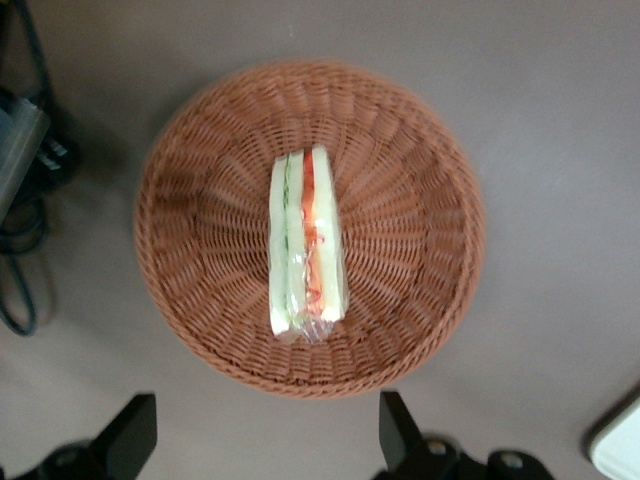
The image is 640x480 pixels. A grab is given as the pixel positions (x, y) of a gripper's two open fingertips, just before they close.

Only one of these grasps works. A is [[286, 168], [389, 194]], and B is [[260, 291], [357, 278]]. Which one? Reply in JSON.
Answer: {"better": "B", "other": "slips"}

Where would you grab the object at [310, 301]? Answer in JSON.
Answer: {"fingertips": [[249, 278], [364, 270]]}

